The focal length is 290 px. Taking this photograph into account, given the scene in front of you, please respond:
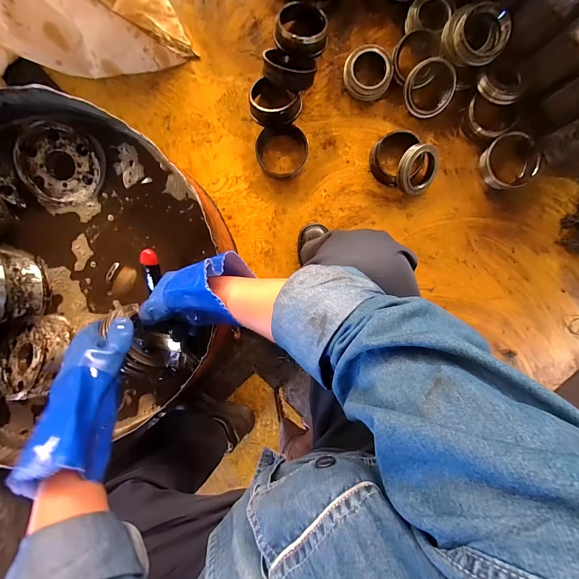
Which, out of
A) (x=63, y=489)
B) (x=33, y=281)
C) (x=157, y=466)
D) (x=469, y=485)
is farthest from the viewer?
(x=157, y=466)

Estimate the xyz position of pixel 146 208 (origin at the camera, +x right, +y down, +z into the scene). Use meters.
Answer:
(-0.230, -0.130, 0.460)

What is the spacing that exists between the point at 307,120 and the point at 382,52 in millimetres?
219

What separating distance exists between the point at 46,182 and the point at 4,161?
6.9 centimetres

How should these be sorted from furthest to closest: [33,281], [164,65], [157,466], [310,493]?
1. [164,65]
2. [157,466]
3. [33,281]
4. [310,493]

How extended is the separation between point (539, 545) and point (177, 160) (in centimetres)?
82.6

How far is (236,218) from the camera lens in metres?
0.732

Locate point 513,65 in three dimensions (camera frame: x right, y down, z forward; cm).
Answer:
(48.6, -48.6, 62.4)

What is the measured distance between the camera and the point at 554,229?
27.17 inches

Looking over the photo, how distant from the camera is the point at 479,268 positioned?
2.368 feet

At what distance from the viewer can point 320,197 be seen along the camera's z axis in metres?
0.727

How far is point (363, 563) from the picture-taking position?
154 mm

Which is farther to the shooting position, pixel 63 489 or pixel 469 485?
pixel 63 489

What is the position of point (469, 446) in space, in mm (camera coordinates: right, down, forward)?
(83, 72, 132)

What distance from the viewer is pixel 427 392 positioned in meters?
0.173

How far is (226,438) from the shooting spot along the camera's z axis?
2.219 feet

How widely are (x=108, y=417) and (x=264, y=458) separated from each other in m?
0.213

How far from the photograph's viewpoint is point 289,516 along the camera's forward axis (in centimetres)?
19.5

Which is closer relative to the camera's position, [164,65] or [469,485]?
[469,485]

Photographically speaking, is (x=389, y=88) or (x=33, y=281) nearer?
(x=33, y=281)

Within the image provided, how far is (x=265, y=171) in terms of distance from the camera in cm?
71.9

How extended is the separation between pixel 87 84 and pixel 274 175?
19.73 inches

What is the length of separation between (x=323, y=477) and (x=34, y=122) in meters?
0.587
